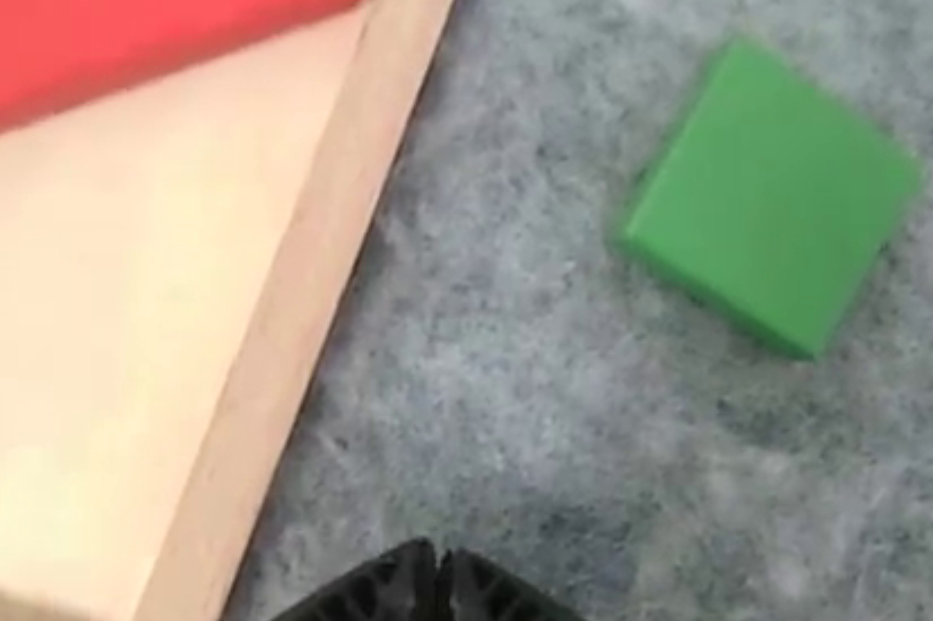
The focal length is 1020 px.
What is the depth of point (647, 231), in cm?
14.8
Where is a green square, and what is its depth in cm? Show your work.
Pixel: (771, 195)
Opposite edges: (705, 302), (832, 95)
Span in pixels = sqrt((832 - 705)^2 + (302 - 95)^2) = 243 px
True span: about 3.8 cm
Depth = focal length * true span / span in pixels = 1020 * 3.8 / 243 = 16.0 cm
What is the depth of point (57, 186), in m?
0.137
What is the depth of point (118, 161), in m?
0.138
